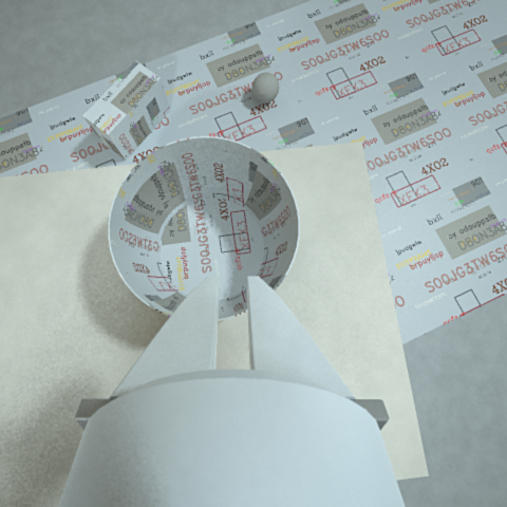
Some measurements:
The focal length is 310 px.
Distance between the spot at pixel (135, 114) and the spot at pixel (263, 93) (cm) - 18.0 cm
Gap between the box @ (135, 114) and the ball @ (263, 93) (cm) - 12.3 cm
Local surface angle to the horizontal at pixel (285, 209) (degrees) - 86 degrees
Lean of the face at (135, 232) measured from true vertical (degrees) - 11 degrees
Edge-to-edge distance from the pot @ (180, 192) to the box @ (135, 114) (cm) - 9.0 cm
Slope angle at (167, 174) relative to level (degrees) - 83 degrees
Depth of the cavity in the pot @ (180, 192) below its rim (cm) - 11.9 cm
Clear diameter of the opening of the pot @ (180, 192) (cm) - 18.7 cm
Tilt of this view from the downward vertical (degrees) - 11 degrees
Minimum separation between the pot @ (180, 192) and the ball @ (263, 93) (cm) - 14.2 cm
